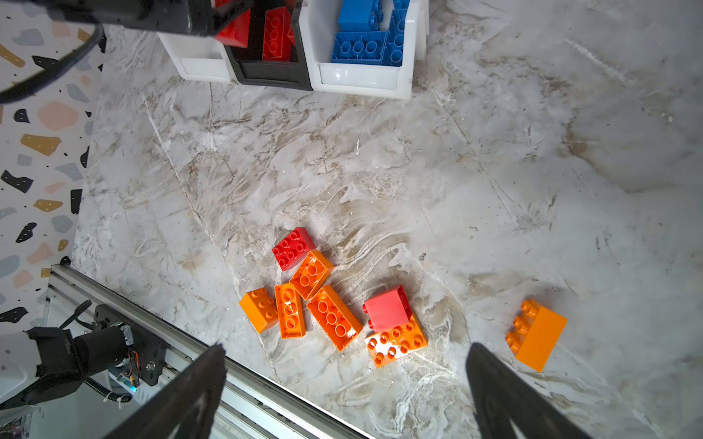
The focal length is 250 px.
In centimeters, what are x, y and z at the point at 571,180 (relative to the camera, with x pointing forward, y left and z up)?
(22.7, -20.8, 3.1)

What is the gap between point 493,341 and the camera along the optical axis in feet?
0.796

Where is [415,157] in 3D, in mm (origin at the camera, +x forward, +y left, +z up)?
(280, -78, 63)

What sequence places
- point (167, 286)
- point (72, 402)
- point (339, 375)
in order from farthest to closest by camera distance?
point (72, 402) > point (167, 286) > point (339, 375)

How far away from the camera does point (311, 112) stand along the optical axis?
13.11 inches

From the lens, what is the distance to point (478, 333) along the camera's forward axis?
0.248 m

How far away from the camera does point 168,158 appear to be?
43.6cm

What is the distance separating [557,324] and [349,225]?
8.32 inches

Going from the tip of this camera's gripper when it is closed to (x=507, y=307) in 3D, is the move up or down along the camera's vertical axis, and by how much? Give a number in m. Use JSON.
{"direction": "down", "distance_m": 0.032}

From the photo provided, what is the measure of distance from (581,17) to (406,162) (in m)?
0.199

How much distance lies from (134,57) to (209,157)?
0.989ft

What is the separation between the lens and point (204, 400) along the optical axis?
0.081 metres

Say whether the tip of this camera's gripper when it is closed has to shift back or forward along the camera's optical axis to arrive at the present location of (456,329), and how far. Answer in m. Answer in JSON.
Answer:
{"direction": "forward", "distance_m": 0.161}

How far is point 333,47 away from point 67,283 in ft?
2.360

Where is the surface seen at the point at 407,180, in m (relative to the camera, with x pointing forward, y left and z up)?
(0.281, -0.070, 0.039)

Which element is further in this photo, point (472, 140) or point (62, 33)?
point (62, 33)

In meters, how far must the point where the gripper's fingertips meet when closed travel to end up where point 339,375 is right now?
0.243

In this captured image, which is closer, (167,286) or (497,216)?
(497,216)

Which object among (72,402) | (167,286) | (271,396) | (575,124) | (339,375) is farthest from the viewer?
(72,402)

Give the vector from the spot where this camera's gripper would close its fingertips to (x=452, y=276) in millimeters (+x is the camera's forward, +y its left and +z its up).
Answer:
(165, -113, -8)

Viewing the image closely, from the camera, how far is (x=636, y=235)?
20.8 cm

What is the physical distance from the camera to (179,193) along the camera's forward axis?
420mm

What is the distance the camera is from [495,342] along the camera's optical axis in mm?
242

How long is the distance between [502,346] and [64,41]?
0.927 metres

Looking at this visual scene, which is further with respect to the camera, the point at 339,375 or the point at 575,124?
the point at 339,375

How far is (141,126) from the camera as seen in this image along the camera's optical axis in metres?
0.468

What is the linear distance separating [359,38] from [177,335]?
0.494 meters
